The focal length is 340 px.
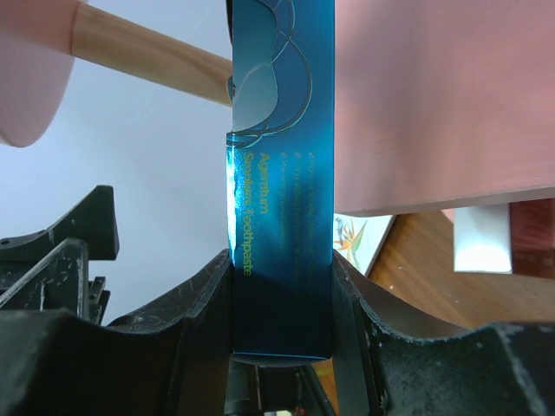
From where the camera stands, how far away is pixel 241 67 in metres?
0.125

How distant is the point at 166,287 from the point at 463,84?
695 millimetres

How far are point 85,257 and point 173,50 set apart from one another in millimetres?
141

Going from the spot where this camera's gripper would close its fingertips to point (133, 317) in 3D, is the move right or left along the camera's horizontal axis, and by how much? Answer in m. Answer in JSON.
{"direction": "left", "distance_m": 0.032}

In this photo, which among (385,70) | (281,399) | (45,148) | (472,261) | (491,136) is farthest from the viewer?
(45,148)

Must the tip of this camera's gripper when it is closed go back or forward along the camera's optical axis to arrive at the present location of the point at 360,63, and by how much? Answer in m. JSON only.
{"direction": "forward", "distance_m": 0.050}

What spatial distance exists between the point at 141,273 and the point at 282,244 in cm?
63.2

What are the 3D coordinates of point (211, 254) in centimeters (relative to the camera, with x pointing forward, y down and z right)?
(71.5, 8.6, -15.3)

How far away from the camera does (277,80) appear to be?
124mm

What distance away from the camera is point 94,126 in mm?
529

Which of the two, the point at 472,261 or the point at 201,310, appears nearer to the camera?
the point at 201,310

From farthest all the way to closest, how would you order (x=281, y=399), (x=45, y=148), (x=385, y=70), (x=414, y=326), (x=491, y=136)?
(x=45, y=148)
(x=281, y=399)
(x=385, y=70)
(x=491, y=136)
(x=414, y=326)

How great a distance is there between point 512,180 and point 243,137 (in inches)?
3.66

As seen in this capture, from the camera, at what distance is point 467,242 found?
0.238 m

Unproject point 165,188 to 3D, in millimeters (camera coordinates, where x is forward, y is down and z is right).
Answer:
(615, -45, -215)

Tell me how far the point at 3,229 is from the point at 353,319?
0.664 metres

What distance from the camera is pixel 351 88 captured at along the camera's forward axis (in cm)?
20.4

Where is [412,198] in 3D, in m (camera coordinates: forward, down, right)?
(0.148, -0.006, 0.056)

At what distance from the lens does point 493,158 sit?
0.118m

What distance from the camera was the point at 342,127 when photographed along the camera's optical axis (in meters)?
0.206

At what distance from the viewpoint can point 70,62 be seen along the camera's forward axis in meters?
0.197

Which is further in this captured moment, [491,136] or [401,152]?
[401,152]

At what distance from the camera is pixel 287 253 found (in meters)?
0.125

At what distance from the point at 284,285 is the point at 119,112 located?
0.518 meters

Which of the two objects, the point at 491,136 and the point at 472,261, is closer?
the point at 491,136

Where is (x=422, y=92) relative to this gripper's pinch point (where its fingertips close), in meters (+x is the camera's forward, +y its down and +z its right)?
(0.003, -0.072, 0.064)

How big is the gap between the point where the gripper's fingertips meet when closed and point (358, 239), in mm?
325
